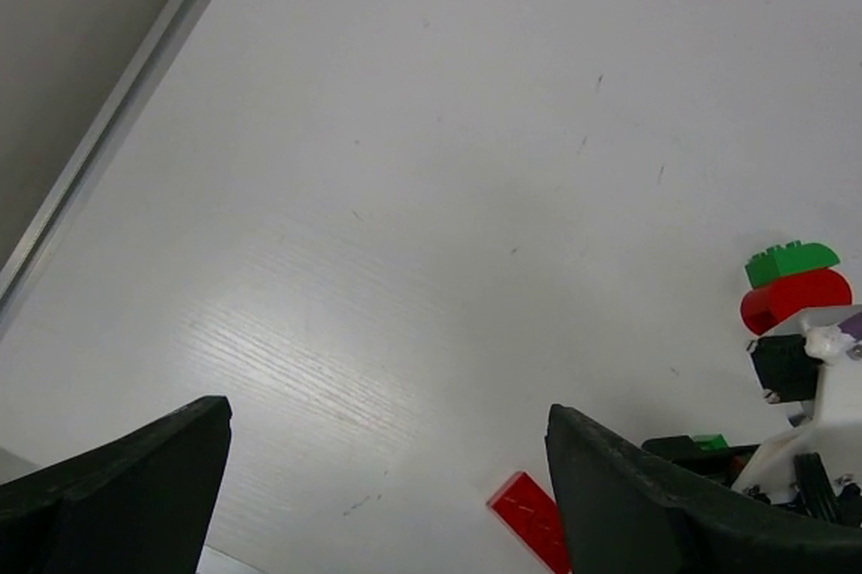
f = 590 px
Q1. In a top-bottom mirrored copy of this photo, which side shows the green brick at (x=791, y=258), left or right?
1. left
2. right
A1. 2

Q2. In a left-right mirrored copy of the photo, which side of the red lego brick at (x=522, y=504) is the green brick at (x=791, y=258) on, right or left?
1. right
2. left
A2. 2

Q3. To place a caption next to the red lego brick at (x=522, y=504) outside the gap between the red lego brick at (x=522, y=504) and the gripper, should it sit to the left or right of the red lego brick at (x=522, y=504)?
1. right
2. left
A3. 1

